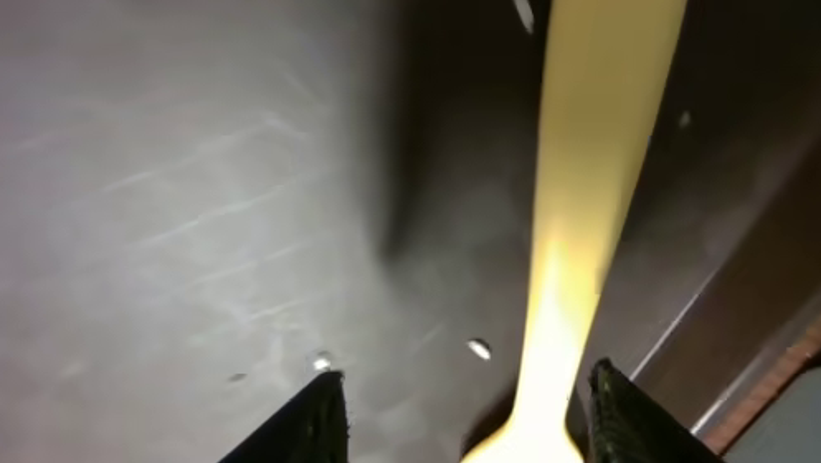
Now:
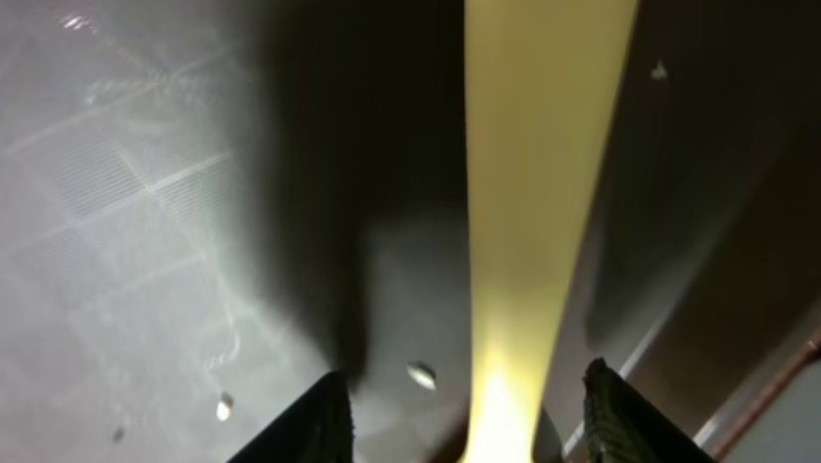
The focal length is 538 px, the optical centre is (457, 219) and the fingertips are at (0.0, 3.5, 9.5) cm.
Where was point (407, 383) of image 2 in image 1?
[467, 355]
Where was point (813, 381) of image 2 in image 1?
[808, 386]
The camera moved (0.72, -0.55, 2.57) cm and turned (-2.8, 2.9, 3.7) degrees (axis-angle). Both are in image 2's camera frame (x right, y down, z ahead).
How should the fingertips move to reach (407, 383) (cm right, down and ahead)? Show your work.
Same point in image 1: (467, 355)
Lens distortion: small
Corrected for the turn = (467, 355) rotated by (2.8, -2.9, -3.7) degrees = (448, 327)
Disparity in y = 327 - 383 = -56 px
Pixels from centre = 327 - 219 = 108 px
Depth = (focal length × move down - pixels from centre × move ahead) / disparity = (538 × (-0.55) - 108 × 2.57) / (-56) = (-295.9 - 277.56) / (-56) = -573.46 / (-56) = 10.2 cm
Right of the camera = (x - centre x) × depth / focal length = (407 - 457) × 10.2 / 538 = -0.9 cm
Down from the camera = (y - centre y) × depth / focal length = (383 - 219) × 10.2 / 538 = 3.1 cm
From the fingertips = (right, down, depth) - fingertips = (-0.9, 3.1, 10.2) - (0.0, 3.5, 9.5) = (-0.9, -0.4, 0.7) cm
Between the fingers? maybe
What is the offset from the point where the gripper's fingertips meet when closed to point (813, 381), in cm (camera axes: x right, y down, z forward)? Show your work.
Same point in image 1: (808, 386)
Lens distortion: small
Corrected for the turn = (808, 386) rotated by (2.8, -2.9, -3.7) degrees = (775, 332)
Disparity in y = 332 - 381 = -49 px
Pixels from centre = 332 - 219 = 113 px
Depth = (focal length × move down - pixels from centre × move ahead) / disparity = (538 × (-0.55) - 113 × 2.57) / (-49) = (-295.9 - 290.41) / (-49) = -586.31 / (-49) = 12.0 cm
Right of the camera = (x - centre x) × depth / focal length = (813 - 457) × 12.0 / 538 = 7.9 cm
Down from the camera = (y - centre y) × depth / focal length = (381 - 219) × 12.0 / 538 = 3.6 cm
From the fingertips = (right, down, depth) - fingertips = (7.9, 3.6, 12.0) - (0.0, 3.5, 9.5) = (7.9, 0.1, 2.5) cm
Between the fingers? no
